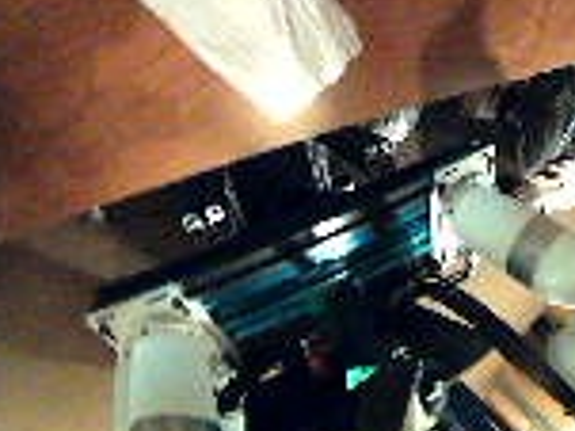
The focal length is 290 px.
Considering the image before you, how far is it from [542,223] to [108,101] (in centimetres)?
44.4

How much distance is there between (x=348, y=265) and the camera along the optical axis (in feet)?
1.258

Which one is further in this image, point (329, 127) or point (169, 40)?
point (329, 127)

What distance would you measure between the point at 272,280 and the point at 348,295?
12.4 centimetres

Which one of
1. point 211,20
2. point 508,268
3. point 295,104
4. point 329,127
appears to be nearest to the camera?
point 211,20

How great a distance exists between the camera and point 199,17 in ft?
0.494

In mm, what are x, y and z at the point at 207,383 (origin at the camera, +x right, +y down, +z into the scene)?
(-92, 185, 301)

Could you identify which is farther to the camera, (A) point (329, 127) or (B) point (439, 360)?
(B) point (439, 360)

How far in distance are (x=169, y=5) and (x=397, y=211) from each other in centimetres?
33.6

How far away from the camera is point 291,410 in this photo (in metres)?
0.398

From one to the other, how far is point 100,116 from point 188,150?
0.222 ft

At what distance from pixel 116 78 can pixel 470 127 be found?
36.55 inches

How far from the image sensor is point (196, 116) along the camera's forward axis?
7.71 inches

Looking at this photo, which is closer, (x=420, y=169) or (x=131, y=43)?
(x=131, y=43)

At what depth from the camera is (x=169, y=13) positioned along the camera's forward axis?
5.82 inches

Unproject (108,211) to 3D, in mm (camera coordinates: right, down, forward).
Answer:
(-614, 10, 932)

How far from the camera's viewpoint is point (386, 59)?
0.207 meters

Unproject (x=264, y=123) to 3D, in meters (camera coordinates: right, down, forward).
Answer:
(-0.019, -0.068, 0.211)

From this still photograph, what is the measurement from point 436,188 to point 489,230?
9.2 cm

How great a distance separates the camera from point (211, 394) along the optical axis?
0.959 feet

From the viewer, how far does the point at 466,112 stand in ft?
3.638

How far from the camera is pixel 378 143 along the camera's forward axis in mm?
364

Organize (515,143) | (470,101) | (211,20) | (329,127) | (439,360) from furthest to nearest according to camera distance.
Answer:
(470,101) → (515,143) → (439,360) → (329,127) → (211,20)
